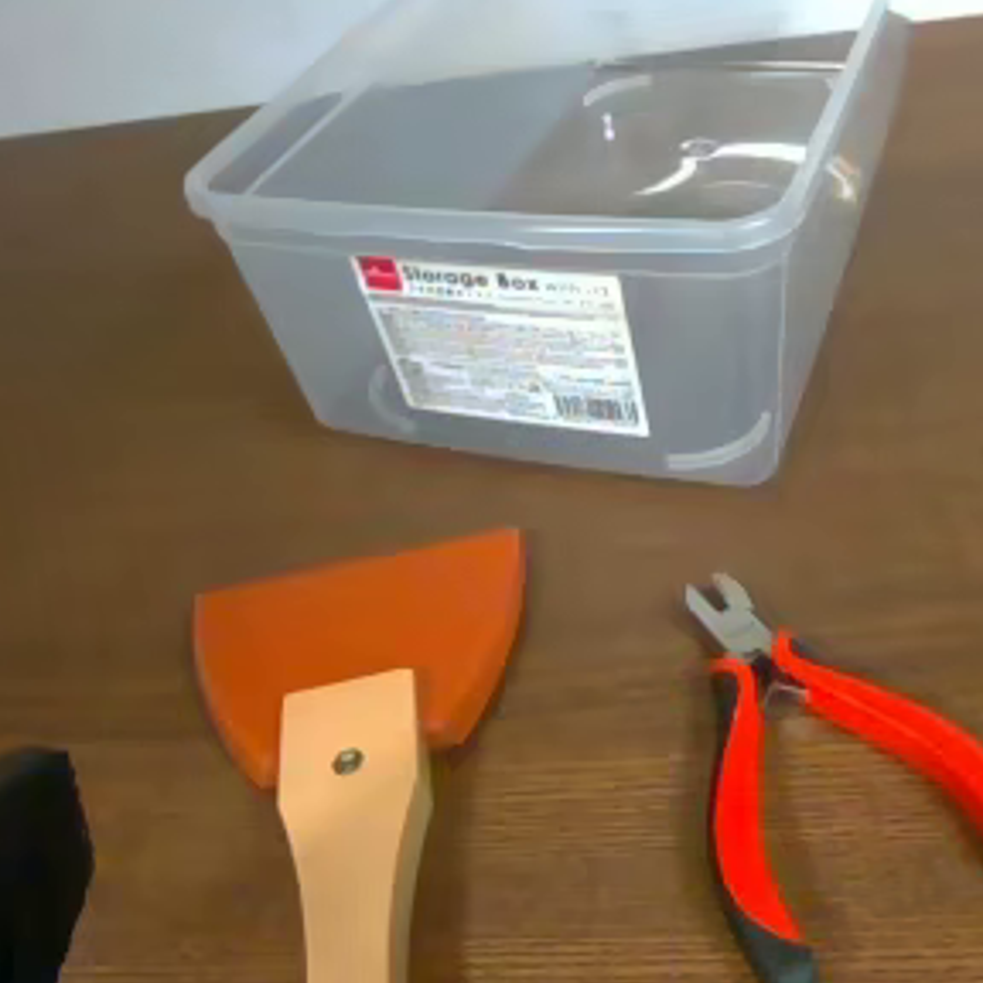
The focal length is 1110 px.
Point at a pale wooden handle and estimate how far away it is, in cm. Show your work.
Position in the image: (356, 834)
Opposite edges: (294, 856), (419, 842)
Apparent size = √((419 - 294)² + (856 - 842)²) = 126 px
Actual size ≈ 2.8 cm
Depth = focal length · actual size / apparent size = 1110 · 2.8 / 126 = 24.7 cm
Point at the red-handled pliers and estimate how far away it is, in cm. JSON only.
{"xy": [895, 728], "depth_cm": 26.0}
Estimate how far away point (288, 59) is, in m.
0.613
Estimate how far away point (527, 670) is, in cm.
29.9
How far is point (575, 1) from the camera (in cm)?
58.4
